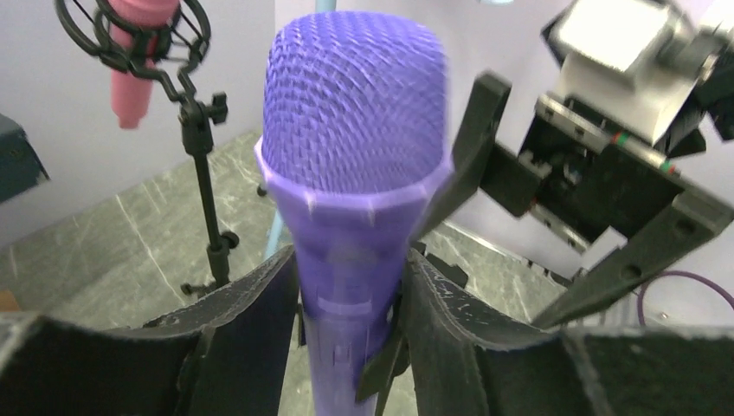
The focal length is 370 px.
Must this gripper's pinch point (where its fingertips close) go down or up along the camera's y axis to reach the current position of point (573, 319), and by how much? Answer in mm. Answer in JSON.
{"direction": "down", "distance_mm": 43}

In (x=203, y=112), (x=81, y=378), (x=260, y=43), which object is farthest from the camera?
(x=260, y=43)

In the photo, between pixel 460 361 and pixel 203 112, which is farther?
pixel 203 112

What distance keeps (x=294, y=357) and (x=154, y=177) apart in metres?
0.434

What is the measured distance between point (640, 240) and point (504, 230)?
50.7 cm

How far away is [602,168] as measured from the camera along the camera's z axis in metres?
0.201

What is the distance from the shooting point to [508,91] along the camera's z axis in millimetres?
215

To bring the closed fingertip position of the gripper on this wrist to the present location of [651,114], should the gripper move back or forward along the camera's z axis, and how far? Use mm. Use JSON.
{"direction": "forward", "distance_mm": 30}

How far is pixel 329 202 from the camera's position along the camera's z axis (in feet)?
0.273

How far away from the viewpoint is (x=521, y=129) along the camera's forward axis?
58.7 cm

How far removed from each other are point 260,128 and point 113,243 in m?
0.398

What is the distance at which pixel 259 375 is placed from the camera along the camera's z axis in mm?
93

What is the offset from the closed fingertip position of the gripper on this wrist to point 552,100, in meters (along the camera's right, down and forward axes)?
(0.113, -0.080, 0.063)

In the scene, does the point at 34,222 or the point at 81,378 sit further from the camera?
the point at 34,222

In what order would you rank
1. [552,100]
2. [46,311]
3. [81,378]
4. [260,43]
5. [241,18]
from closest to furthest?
[81,378] < [552,100] < [46,311] < [241,18] < [260,43]

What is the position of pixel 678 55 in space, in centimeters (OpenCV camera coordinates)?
(13.0, -6.4, 15.4)

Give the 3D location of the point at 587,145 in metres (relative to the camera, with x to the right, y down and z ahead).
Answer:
(0.124, -0.036, 0.207)

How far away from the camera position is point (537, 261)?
2.186 feet

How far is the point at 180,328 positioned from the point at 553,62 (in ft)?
1.914

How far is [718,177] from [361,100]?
61.5 centimetres

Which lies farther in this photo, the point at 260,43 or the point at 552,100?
the point at 260,43

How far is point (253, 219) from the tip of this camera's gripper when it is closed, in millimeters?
513

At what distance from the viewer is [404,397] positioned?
0.447 m

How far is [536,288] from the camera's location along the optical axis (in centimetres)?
61.6

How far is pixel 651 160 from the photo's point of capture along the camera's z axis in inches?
7.12

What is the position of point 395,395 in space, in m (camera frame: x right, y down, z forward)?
(0.035, 0.222, 0.446)

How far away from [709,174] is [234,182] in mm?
727
